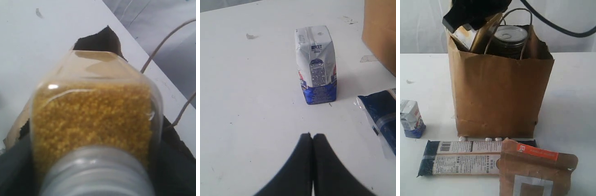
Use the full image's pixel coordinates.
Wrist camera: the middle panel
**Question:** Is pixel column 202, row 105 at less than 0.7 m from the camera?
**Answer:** yes

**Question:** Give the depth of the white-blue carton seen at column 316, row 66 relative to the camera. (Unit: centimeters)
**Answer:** 28.1 cm

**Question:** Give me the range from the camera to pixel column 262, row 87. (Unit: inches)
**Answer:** 14.7 in

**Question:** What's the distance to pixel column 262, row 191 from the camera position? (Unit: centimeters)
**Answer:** 7.0 cm

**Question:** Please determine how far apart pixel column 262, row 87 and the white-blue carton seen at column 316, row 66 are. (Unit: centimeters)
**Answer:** 12.6 cm

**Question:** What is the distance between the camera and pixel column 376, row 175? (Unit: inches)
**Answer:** 9.5 in

